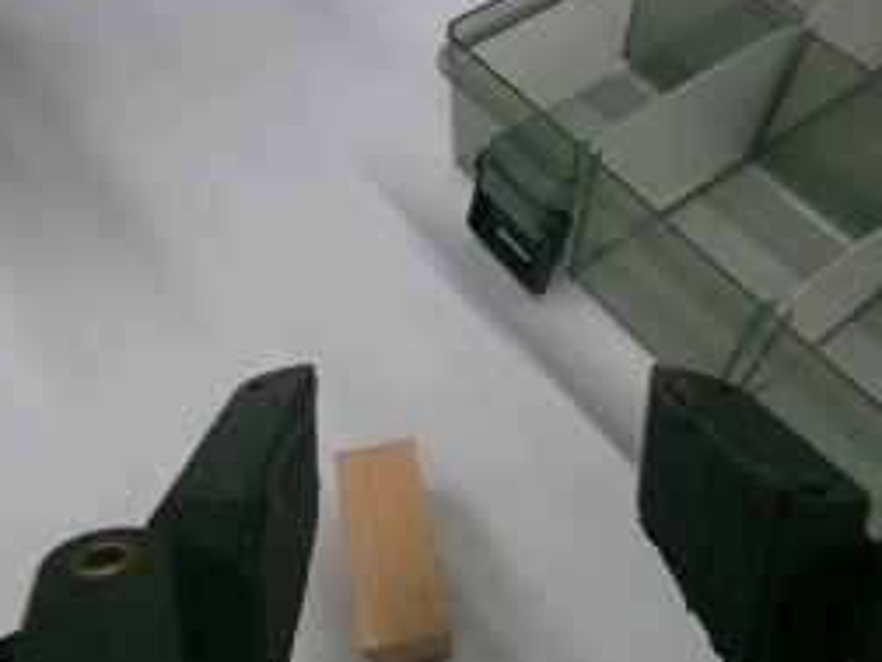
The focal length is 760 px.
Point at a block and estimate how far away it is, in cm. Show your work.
Position in the image: (390, 551)
Opposite edges: (347, 562), (430, 549)
Size in pixels = √((430 - 347)² + (562 - 549)²) = 84 px
Physical size ≈ 1.4 cm
Distance from the camera = focal length · physical size / size in pixels = 760 · 1.4 / 84 = 12.7 cm
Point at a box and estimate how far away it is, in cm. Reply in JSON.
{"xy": [869, 183], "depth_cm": 17.5}
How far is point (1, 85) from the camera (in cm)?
23.1
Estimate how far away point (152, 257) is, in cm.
19.5
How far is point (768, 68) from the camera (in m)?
0.170
